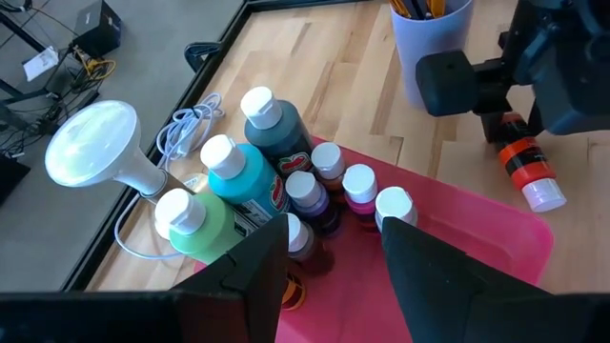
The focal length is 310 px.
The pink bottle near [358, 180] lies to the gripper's right.
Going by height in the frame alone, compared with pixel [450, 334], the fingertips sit higher.
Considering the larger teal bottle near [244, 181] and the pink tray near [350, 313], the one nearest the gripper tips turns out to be the larger teal bottle.
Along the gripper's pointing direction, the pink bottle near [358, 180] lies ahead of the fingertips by 5 inches.
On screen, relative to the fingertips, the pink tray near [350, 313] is lower.
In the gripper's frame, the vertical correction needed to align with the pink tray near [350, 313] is 7 inches down.
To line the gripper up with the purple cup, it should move 4 inches to the right and 3 inches up.
